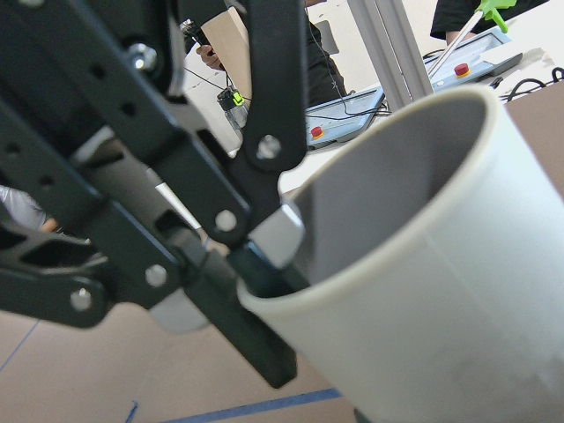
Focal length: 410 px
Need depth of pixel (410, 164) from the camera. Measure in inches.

5.7 in from the camera.

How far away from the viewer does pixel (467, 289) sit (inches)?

Looks like 3.4 in.

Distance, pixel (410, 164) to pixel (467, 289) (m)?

It's about 0.069 m.

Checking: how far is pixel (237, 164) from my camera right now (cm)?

Estimated at 9.2 cm.

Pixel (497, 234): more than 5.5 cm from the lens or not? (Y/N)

Y

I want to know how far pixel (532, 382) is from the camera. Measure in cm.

Maybe 9.4 cm.

